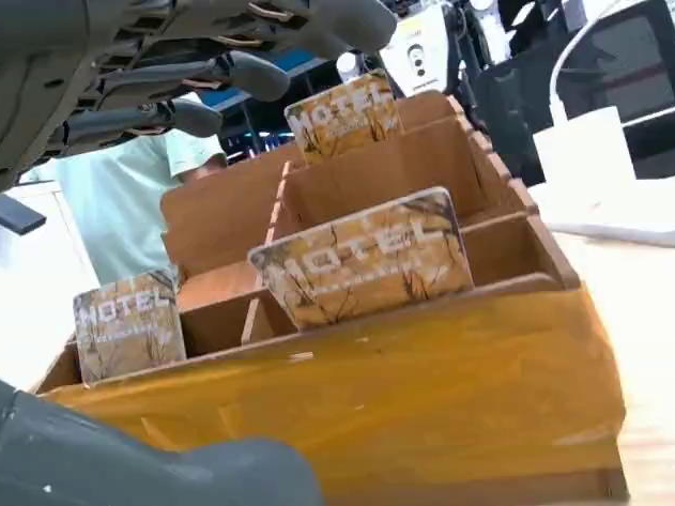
From the image, estimate how long the card at (378,261) really is. Use inches. A rough figure will do.
around 2 inches

Along the viewing direction, how far away is the card at (378,261), in inches? A rough figure will do.
around 5 inches

